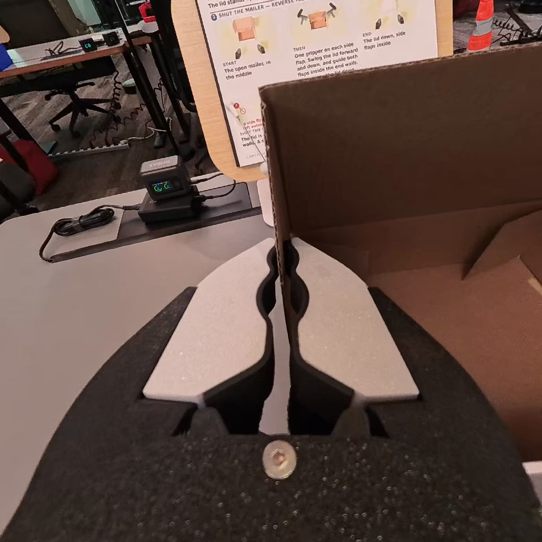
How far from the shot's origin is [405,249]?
33.5cm

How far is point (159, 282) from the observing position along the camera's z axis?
0.450m

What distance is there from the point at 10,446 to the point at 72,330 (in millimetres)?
138

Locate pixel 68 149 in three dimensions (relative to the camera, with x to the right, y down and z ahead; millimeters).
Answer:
(-1745, -1059, 2509)

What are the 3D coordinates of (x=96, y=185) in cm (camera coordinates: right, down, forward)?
(-122.5, -61.2, 204.2)

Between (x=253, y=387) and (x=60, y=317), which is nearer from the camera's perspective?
(x=253, y=387)

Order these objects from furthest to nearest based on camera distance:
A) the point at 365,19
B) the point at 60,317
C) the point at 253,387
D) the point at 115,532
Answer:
the point at 60,317, the point at 365,19, the point at 253,387, the point at 115,532

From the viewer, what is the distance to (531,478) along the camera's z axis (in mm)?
224

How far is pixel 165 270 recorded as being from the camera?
18.22 inches

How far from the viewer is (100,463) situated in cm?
5.4

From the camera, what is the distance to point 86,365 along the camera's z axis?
378 mm

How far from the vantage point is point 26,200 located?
125.0 cm

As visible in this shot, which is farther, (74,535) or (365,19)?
(365,19)

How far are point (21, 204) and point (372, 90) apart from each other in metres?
1.000

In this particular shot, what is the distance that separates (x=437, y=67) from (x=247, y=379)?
0.140 metres

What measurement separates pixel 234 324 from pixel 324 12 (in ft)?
1.355

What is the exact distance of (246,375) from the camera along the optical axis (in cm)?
6.8

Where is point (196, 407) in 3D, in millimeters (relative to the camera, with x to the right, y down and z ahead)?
(-16, 29, 63)

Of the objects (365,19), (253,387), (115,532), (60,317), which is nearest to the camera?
(115,532)

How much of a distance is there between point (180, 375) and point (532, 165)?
27.5 cm

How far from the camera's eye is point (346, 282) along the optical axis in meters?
0.096

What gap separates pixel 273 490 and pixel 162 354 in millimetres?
42

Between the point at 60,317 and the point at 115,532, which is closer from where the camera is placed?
the point at 115,532
